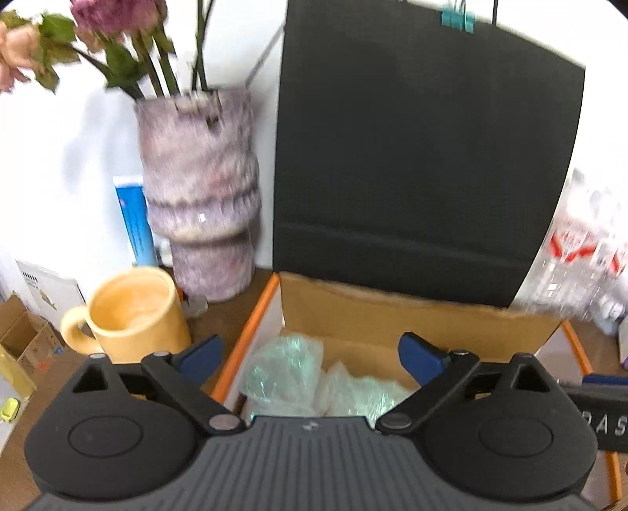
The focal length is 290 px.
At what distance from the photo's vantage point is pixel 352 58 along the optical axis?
174 mm

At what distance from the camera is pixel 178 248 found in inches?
12.19

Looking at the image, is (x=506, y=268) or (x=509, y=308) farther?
(x=509, y=308)

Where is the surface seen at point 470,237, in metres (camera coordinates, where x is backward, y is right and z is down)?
(-0.230, 0.138, -0.024)

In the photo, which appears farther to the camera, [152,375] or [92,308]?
[92,308]

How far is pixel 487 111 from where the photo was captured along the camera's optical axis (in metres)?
0.172

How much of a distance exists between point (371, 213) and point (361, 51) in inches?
5.18

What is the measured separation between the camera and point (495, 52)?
144 millimetres

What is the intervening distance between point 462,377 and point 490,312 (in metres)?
0.222

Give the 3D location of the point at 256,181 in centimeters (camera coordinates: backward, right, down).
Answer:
(-30.4, -6.0, -8.9)

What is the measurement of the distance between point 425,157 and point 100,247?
1.985 feet

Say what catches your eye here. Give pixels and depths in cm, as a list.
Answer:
- tall black paper bag [424, 165]: 20.8 cm
- open cardboard box [412, 314]: 27.3 cm
- purple vase [200, 193]: 25.4 cm
- yellow mug [133, 314]: 27.2 cm

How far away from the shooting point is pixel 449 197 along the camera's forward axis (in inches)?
8.54

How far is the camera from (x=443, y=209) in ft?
0.733

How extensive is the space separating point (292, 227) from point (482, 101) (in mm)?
193

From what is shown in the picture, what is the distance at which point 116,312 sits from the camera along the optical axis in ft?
0.839

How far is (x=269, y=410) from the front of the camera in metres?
0.183

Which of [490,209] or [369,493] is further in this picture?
[490,209]
